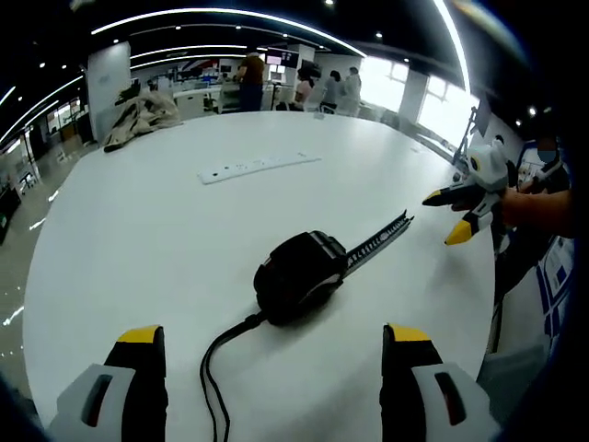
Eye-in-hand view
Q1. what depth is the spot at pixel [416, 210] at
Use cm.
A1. 38.3 cm.

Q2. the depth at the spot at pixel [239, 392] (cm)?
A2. 12.9 cm.

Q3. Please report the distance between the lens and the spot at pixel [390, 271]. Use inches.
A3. 9.7 in.

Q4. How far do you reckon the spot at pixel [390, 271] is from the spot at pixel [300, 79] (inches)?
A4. 128.0 in.

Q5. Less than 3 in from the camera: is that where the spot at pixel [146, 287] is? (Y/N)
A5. N.

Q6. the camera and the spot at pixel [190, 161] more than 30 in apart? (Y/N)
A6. N.

